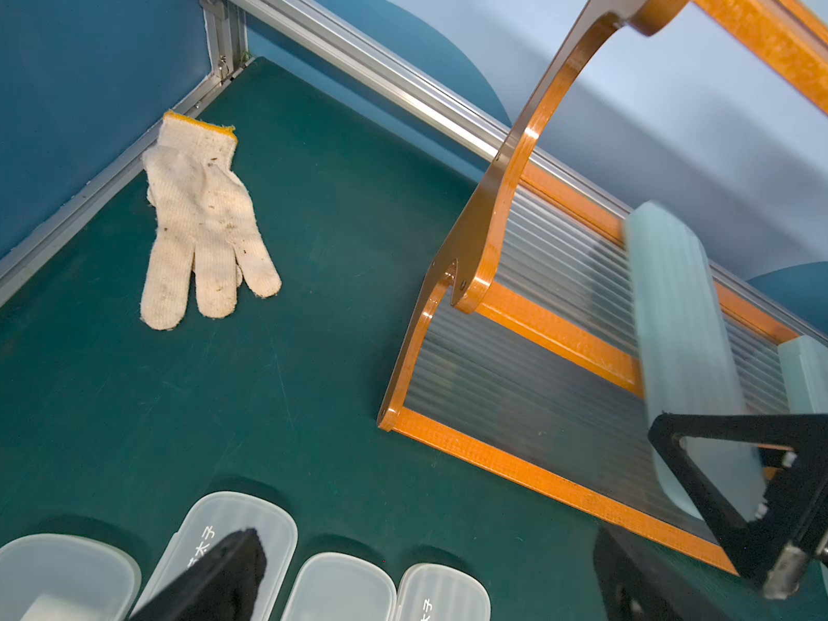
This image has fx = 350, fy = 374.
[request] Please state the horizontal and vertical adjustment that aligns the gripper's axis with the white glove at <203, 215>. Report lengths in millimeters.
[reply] left by 201; up by 38
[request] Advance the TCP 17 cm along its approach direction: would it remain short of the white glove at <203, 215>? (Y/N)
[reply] Y.
